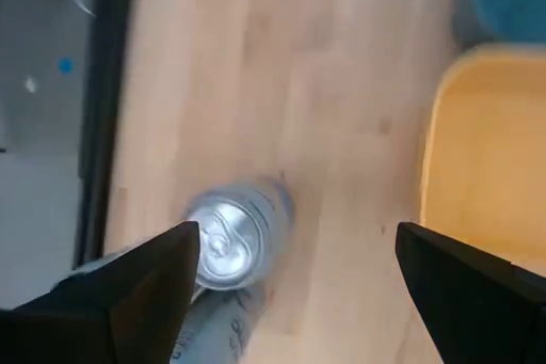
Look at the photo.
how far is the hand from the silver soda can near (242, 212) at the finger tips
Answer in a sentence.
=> From the end effector fingertips to the silver soda can near (242, 212) it is 94 mm.
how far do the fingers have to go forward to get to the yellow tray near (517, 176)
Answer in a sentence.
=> The fingertips would draw level with the yellow tray near (517, 176) after a forward move of 171 mm.
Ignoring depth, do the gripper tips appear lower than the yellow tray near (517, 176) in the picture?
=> Yes.
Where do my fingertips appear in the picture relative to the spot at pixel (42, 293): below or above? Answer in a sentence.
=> The fingertips appear above the spot at pixel (42, 293) in the picture.
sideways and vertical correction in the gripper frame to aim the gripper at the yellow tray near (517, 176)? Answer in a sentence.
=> The sideways and vertical offset from the gripper's axis to the yellow tray near (517, 176) is 191 mm right and 42 mm down.
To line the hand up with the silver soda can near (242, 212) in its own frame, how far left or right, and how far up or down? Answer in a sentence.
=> The sideways and vertical offset from the gripper's axis to the silver soda can near (242, 212) is 29 mm left and 33 mm down.
